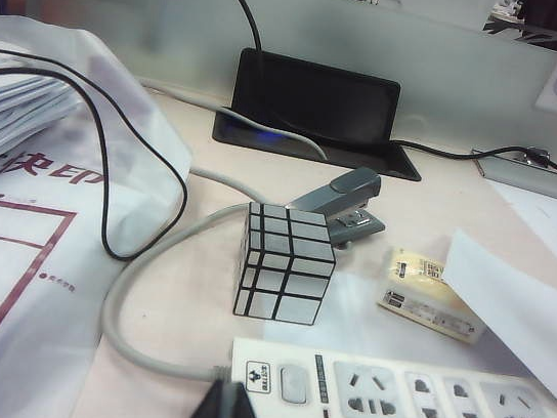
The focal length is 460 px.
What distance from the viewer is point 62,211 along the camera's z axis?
1.004 feet

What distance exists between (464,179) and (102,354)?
507 mm

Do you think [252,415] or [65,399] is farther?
[65,399]

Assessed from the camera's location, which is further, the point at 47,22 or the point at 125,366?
the point at 47,22

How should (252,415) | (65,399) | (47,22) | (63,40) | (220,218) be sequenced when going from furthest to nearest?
1. (47,22)
2. (63,40)
3. (220,218)
4. (65,399)
5. (252,415)

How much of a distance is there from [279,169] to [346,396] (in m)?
0.31

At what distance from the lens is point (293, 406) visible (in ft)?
0.75

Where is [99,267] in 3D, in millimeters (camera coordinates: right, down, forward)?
(-113, 37, 294)

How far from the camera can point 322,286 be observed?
0.31m

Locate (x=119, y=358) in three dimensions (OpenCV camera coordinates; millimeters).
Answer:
(-91, 85, 267)

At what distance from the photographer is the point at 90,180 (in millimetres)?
347

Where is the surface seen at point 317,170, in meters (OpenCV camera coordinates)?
(0.046, -0.045, 0.538)

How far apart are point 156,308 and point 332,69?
0.44 m

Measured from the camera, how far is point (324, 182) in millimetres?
514

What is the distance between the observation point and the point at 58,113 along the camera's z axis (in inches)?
15.30

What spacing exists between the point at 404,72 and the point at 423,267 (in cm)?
38.2

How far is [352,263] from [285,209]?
0.324 feet

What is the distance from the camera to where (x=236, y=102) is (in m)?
0.62

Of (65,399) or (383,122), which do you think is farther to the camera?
(383,122)

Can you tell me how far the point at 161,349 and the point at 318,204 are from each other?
0.17 m

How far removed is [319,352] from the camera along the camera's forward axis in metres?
0.26

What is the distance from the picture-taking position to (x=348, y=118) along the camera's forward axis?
63.9 centimetres

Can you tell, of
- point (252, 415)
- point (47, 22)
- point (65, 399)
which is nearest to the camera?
point (252, 415)
